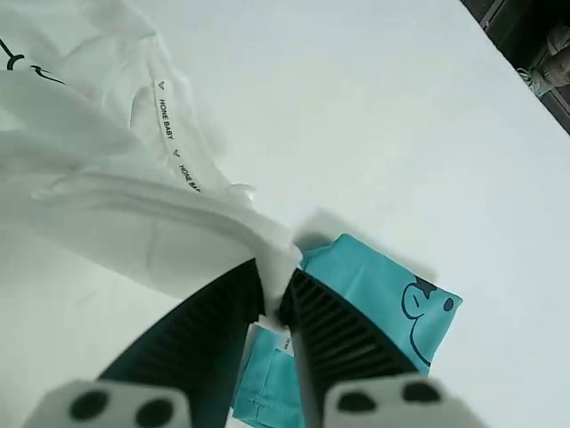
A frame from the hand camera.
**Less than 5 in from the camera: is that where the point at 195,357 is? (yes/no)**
Yes

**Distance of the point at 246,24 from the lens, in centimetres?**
About 29.6 cm

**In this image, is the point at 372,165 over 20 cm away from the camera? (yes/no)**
Yes

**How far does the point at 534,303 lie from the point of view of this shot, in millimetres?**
About 390 mm

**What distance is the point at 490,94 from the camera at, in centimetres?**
About 36.9 cm

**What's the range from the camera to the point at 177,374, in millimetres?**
About 84 mm

